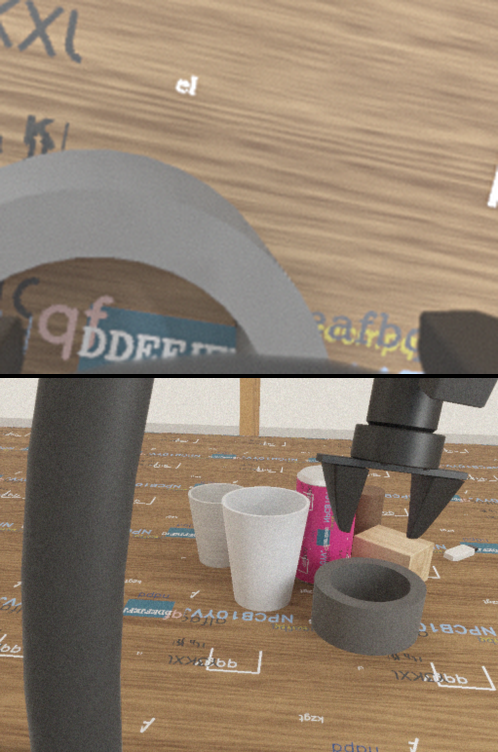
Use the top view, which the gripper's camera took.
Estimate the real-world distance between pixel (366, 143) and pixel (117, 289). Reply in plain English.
Close to 0.075m.
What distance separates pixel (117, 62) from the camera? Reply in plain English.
It's 0.224m away.
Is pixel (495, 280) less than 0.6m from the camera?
Yes.
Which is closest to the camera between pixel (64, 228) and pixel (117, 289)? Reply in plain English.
Pixel (64, 228) is the nearer one.
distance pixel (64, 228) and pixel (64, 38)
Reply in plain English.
roughly 0.059m
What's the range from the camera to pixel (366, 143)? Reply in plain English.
Roughly 0.240m from the viewpoint.
